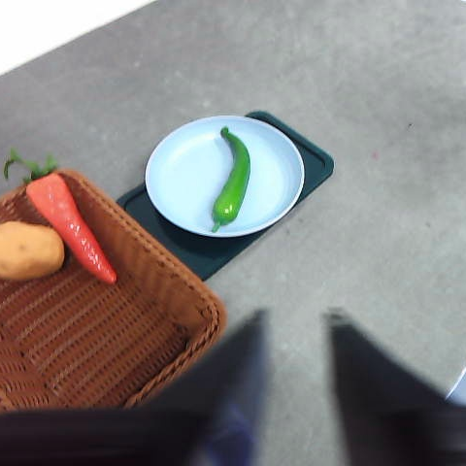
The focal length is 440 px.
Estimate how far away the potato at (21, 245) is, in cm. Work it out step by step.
True size: about 5.9 cm
Endpoints: (21, 222), (21, 280)
Apparent size = 280 - 222 = 58 px
Distance = focal length * true size / apparent size = 440 * 5.9 / 58 = 44.8 cm
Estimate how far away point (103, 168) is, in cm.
60.1
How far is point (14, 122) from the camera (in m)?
0.64
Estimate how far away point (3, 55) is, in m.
0.67
